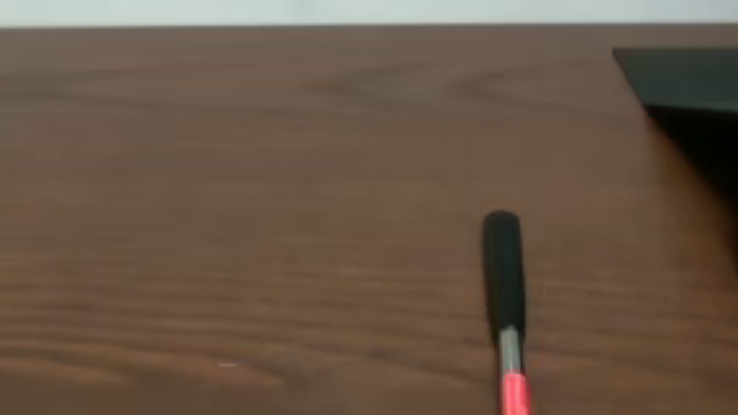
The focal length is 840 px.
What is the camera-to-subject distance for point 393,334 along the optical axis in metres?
0.35

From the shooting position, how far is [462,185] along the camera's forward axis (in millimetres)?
435

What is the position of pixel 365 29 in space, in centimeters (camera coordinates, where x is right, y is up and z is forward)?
(-0.3, 13.0, 60.2)

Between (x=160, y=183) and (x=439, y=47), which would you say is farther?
(x=439, y=47)

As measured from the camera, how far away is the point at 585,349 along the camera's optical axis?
338mm

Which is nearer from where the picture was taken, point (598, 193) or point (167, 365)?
point (167, 365)

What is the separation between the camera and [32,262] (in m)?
0.39

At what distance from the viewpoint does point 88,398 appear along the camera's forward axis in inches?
12.63

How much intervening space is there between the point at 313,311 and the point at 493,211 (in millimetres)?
110

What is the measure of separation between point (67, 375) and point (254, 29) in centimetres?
34.0

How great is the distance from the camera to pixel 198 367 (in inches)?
13.09

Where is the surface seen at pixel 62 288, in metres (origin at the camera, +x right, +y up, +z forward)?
(-0.138, -0.036, 0.373)

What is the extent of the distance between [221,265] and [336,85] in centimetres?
18.4

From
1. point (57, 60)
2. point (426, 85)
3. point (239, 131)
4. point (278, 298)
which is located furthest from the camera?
point (57, 60)

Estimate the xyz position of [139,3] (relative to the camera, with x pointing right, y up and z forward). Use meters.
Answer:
(-0.168, 0.149, 0.595)

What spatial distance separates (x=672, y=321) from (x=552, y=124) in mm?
165

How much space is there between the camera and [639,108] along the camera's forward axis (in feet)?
1.64

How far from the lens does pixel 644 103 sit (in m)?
0.49

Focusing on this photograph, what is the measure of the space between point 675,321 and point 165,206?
0.25 meters

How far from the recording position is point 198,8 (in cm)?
59.6

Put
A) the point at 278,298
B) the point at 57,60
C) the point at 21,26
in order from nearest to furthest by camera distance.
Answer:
the point at 278,298, the point at 57,60, the point at 21,26

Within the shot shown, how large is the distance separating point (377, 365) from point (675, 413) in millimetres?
111
